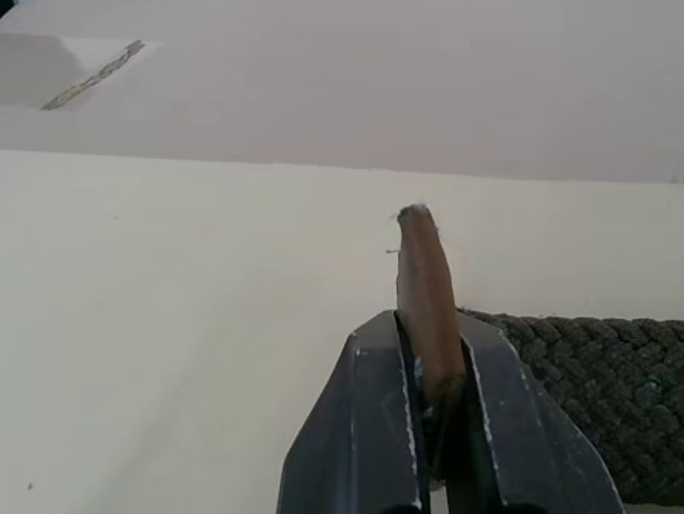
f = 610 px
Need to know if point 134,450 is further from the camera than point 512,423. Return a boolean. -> true
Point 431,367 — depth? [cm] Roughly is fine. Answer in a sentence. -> The range from the camera to point 431,367 is 7 cm.
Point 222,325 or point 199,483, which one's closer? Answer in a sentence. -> Between point 199,483 and point 222,325, the one more in the foreground is point 199,483.
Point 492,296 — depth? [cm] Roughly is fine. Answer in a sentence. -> The distance from the camera to point 492,296 is 12 cm.
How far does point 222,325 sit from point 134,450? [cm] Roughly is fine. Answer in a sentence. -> The real-world distance between point 134,450 and point 222,325 is approximately 3 cm.
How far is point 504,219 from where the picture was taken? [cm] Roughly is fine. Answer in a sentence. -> In this image, the depth of point 504,219 is roughly 14 cm.
